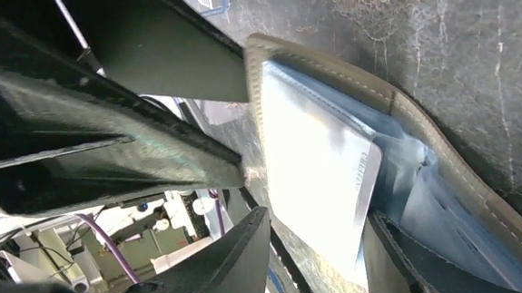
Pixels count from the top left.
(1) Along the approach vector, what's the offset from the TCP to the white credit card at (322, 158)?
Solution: 1.3 centimetres
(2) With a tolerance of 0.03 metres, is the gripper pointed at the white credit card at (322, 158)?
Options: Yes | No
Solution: Yes
